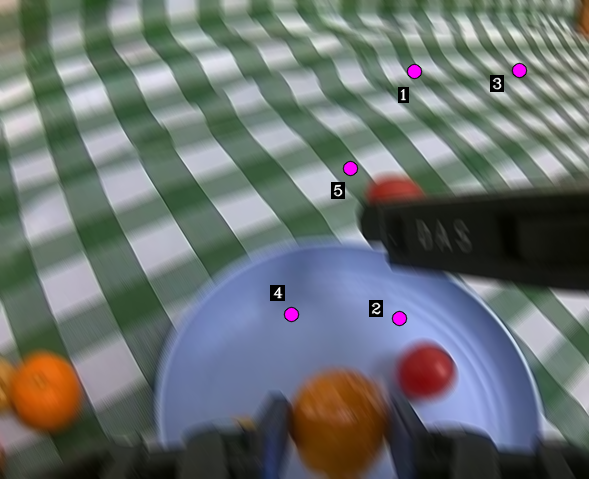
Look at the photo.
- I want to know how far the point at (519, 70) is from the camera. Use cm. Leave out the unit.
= 57.5
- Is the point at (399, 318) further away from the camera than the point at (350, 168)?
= No.
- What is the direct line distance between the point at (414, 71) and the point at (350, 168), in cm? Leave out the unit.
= 21.1
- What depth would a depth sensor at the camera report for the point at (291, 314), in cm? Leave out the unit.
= 25.9
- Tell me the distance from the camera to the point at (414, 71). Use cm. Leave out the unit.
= 49.2
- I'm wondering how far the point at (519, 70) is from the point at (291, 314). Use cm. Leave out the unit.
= 52.6
